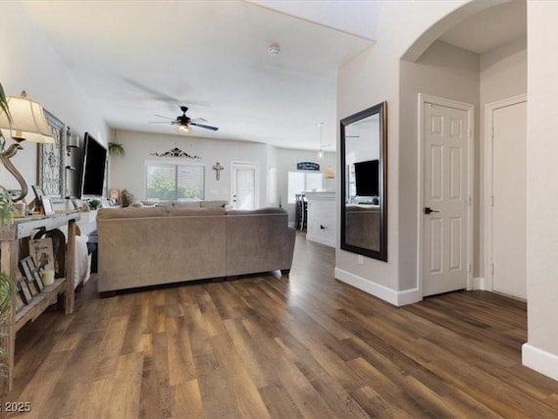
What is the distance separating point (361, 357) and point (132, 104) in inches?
214

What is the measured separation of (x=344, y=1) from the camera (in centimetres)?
273

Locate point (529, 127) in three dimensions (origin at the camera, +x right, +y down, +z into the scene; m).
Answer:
(1.52, -0.50, 1.68)

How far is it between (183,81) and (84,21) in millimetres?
1490

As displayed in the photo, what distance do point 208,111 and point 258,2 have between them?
3368 mm

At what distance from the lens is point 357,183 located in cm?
327

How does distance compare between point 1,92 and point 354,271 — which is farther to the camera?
point 354,271

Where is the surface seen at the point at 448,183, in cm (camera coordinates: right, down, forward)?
(181, -28, 297)

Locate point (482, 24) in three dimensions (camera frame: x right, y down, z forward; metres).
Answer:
(1.90, -1.72, 2.58)

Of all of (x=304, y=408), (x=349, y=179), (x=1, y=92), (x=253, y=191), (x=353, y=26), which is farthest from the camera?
(x=253, y=191)

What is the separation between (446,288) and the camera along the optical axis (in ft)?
9.84

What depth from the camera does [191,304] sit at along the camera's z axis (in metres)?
2.73

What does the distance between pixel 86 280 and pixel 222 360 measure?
2.62 m

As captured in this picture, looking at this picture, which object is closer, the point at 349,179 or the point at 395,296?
the point at 395,296

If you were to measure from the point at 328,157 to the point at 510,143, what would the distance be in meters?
7.38

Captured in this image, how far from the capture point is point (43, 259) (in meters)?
2.36

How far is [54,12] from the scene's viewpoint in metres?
2.64

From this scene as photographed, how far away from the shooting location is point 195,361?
1.79 m

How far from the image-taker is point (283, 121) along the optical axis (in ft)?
20.5

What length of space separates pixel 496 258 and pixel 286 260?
93.8 inches

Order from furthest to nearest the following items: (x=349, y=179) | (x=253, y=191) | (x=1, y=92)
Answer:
(x=253, y=191)
(x=349, y=179)
(x=1, y=92)

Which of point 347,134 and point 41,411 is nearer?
point 41,411

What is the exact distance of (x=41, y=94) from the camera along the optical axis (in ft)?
9.91
